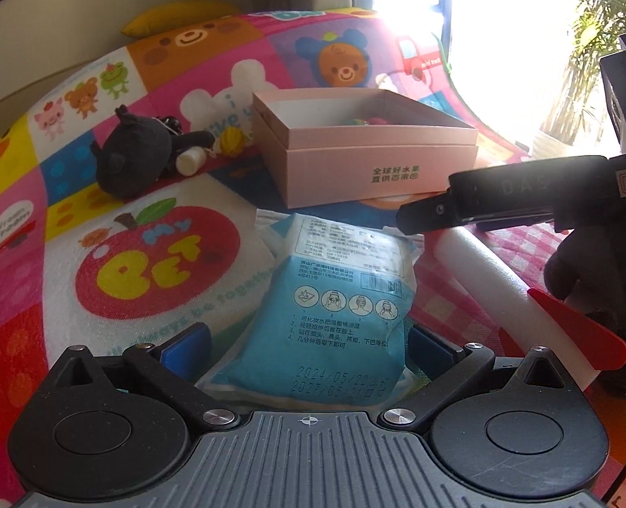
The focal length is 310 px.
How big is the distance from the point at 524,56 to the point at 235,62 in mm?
2134

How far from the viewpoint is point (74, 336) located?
14.0 centimetres

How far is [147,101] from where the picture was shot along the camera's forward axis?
348mm

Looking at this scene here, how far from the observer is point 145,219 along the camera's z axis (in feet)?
0.788

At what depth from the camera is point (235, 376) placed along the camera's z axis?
99 mm

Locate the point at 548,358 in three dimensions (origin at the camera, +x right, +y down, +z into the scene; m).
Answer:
(0.076, 0.034, 0.073)

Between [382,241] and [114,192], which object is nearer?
[382,241]

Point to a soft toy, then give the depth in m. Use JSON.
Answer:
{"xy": [137, 159], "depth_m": 0.245}

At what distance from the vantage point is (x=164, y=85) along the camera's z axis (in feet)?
1.152

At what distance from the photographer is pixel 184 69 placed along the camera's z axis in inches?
13.97

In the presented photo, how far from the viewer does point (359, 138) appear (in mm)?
228

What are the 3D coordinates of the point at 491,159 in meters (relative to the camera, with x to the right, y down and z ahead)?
(0.273, -0.144, 0.396)

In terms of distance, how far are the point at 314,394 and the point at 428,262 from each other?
133 millimetres

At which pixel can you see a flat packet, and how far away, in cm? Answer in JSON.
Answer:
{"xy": [337, 311], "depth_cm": 10.8}

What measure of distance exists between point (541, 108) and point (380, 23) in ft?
5.427

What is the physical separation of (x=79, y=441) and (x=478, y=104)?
105.55 inches

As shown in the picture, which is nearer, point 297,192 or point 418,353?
point 418,353

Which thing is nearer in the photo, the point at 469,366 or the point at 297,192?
the point at 469,366

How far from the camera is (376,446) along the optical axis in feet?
0.169

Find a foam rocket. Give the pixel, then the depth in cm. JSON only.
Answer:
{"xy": [509, 286], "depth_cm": 14.9}
